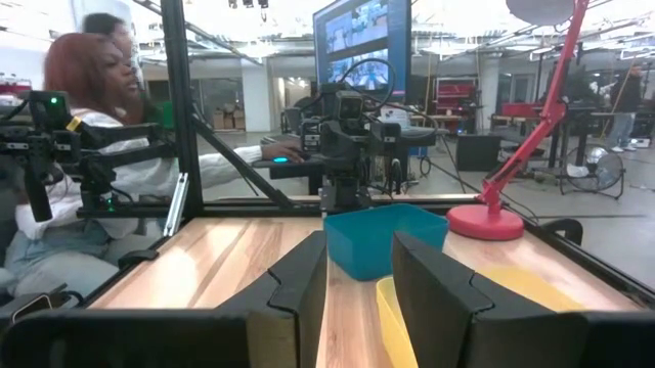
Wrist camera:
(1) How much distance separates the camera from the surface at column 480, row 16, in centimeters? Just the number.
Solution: 431.3
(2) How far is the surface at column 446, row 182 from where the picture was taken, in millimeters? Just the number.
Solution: 3947
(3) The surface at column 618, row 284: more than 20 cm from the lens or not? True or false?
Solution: true
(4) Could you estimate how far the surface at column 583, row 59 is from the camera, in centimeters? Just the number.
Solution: 424.1
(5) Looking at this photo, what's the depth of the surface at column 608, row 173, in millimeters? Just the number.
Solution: 3529
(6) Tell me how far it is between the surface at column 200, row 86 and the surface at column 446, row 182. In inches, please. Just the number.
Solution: 133.6
